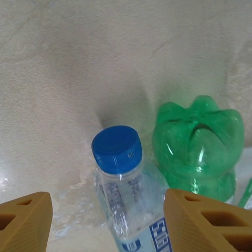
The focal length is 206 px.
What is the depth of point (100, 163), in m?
0.13
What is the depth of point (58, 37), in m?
0.12
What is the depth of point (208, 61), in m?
0.16
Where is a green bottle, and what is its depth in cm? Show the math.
Position in the image: (198, 141)
Opposite edges: (152, 135), (241, 153)
Size in pixels = √((241 − 152)² + (153 − 135)²) = 91 px
True size ≈ 6.1 cm
Distance = focal length × true size / size in pixels = 206 × 6.1 / 91 = 13.8 cm
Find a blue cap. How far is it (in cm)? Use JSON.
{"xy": [117, 149], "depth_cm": 12.6}
